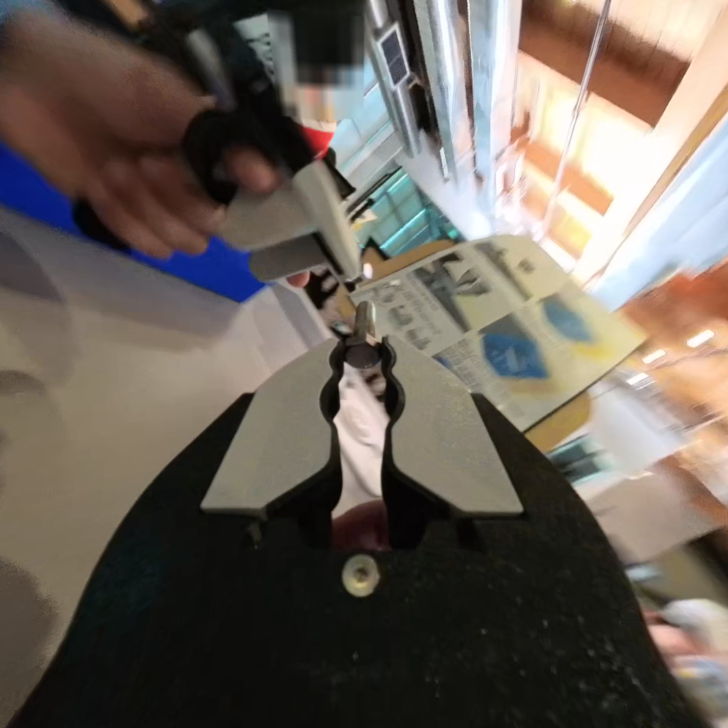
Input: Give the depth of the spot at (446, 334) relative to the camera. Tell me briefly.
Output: 0.423 m, roughly.
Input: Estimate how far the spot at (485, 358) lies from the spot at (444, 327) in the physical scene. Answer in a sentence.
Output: The distance is about 0.069 m.
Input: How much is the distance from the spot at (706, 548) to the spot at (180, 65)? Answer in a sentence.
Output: It comes to 7.411 m.
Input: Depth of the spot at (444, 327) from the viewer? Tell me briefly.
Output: Roughly 0.427 m from the viewpoint.
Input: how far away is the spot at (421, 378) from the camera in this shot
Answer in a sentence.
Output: That's 0.101 m.
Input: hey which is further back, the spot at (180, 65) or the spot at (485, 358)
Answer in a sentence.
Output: The spot at (485, 358) is farther.
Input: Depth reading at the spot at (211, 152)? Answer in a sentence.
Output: It's 0.140 m away.
